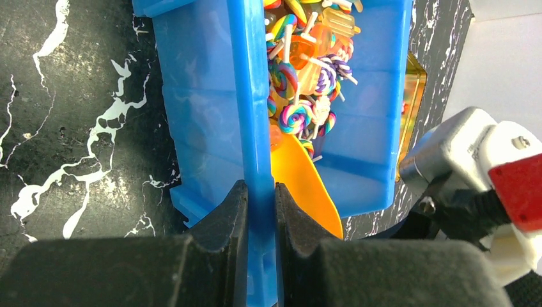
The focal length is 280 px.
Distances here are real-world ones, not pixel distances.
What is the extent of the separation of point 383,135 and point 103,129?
0.210 meters

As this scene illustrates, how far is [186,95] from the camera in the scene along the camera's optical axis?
17.0cm

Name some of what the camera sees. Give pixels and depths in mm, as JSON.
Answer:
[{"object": "blue bin", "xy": [204, 96], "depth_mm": 153}, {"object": "amber tray", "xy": [414, 83], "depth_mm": 412}]

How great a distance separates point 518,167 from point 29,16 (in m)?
0.224

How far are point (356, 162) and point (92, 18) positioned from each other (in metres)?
0.224

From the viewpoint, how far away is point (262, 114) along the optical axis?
118 mm

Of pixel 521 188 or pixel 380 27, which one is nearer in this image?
pixel 521 188

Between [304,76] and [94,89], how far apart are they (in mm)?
139

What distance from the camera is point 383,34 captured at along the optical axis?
20.9 centimetres

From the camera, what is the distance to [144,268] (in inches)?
1.23

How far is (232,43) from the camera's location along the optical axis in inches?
4.28

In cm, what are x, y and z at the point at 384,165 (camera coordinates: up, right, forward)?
(-0.8, 10.1, 23.5)

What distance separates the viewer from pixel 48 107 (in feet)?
0.508

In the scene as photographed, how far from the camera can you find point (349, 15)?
20.9 cm

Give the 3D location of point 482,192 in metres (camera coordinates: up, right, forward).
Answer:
(-0.011, 0.069, 0.086)

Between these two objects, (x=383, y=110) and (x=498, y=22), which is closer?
(x=383, y=110)

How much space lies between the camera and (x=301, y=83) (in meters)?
0.202

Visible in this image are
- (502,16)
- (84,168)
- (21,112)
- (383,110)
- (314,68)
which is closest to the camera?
(21,112)
